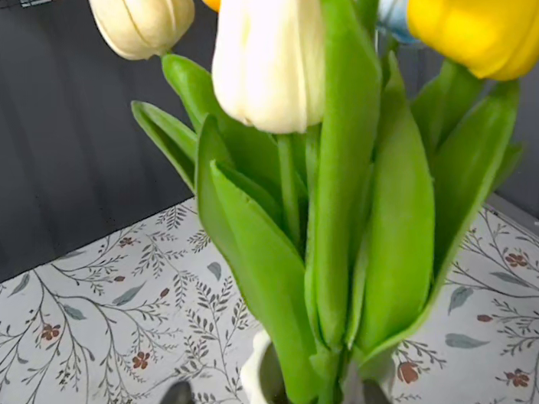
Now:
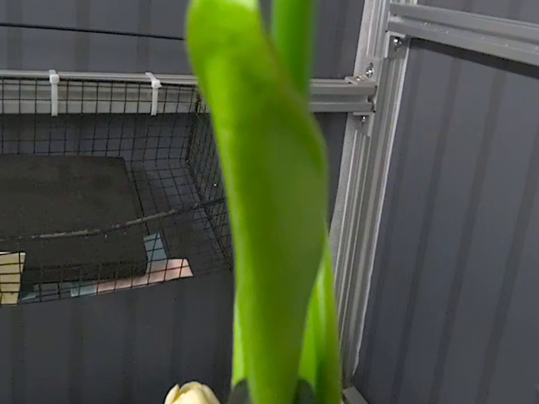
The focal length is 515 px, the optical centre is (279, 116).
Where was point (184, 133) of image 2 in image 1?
out of view
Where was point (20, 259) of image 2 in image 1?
out of view
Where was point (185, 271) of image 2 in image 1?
out of view
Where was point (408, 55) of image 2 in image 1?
out of view
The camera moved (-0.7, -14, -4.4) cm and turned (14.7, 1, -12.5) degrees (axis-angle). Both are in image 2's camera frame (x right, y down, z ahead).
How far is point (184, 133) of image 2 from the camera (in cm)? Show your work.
Match in image 1: out of view, so can't triangulate
Depth: about 53.3 cm
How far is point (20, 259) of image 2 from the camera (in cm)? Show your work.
Match in image 1: out of view, so can't triangulate
Depth: about 33.8 cm
